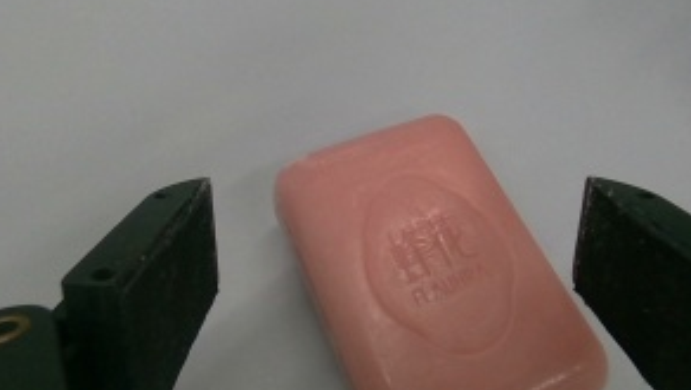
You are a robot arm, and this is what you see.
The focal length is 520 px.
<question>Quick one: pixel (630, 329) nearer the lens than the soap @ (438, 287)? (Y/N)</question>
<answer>Y</answer>
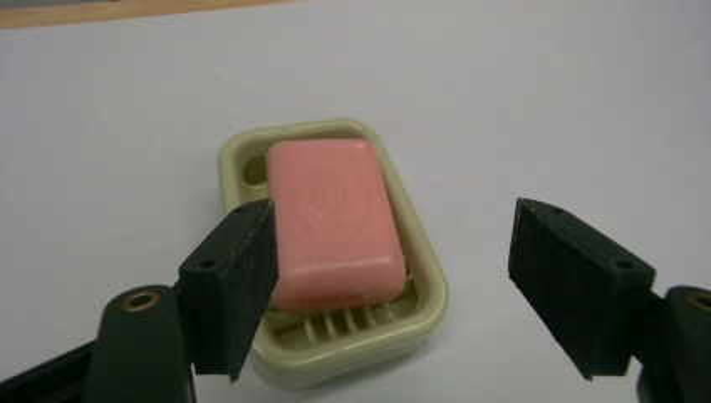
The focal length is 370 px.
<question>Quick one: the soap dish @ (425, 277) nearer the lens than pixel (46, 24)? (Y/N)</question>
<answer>Y</answer>
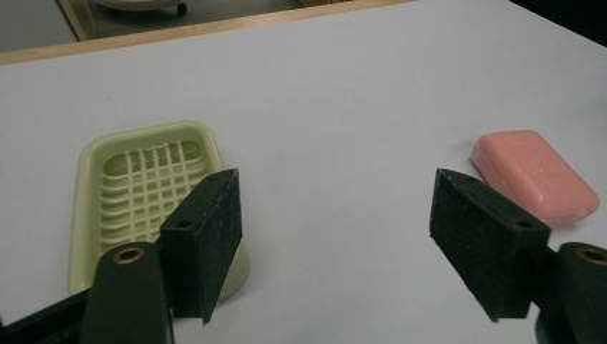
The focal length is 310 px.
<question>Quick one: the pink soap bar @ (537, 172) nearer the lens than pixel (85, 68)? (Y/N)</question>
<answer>Y</answer>
